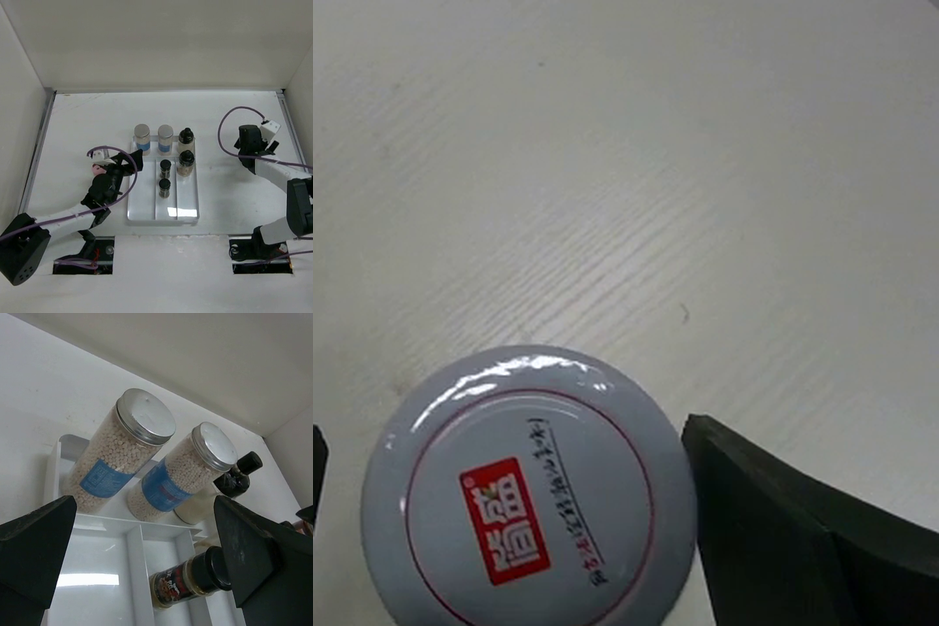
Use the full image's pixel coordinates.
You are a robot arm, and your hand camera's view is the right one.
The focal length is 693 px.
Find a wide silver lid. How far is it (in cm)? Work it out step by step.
Position in the image: (525, 516)
Endpoints: (362, 517), (694, 517)
Apparent size = 694 − 362 = 332 px
True size ≈ 5.9 cm
Depth = focal length × true size ÷ apparent size = 693 × 5.9 ÷ 332 = 12.3 cm
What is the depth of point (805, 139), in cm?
23.3
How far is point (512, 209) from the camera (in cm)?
23.1
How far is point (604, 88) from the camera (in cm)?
23.8
